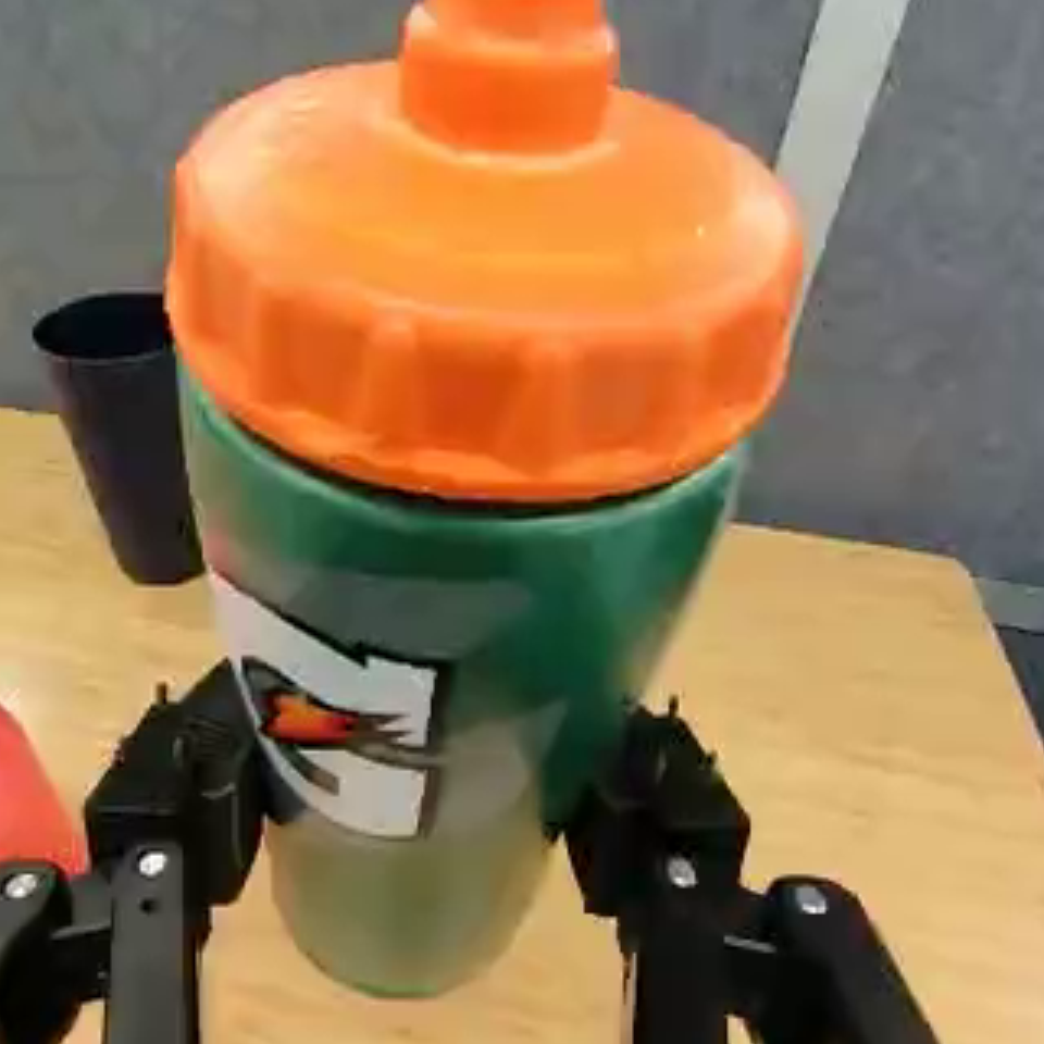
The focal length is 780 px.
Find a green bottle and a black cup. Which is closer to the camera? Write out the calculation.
Green bottle: at (484, 288), depth ~ 6.2 cm
Black cup: at (119, 461), depth ~ 44.4 cm
Depths: 6.2 < 44.4
Closer: green bottle
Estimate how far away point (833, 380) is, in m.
0.52
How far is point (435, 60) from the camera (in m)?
0.07
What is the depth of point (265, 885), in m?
0.36
